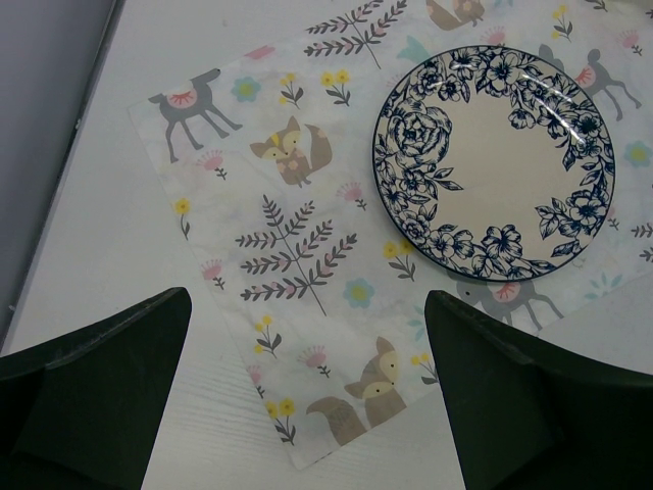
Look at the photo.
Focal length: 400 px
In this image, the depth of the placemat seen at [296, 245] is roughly 34.9 cm.
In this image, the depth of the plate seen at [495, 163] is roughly 36.1 cm.
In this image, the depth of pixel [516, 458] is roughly 8.2 cm.
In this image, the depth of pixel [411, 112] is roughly 36.1 cm.
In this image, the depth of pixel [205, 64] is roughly 37.2 cm.
